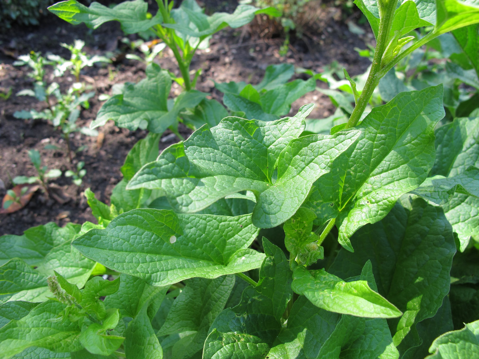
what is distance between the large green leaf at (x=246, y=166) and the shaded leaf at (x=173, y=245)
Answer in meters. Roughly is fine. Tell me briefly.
Roughly 0.05m in a straight line.

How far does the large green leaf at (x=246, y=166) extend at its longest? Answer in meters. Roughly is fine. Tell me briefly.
It measures roughly 0.11m.

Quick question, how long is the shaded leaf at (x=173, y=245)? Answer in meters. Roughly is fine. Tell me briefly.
I'd guess 0.09m.

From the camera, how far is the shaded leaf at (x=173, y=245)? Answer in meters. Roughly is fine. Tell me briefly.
Looks like 0.23m.

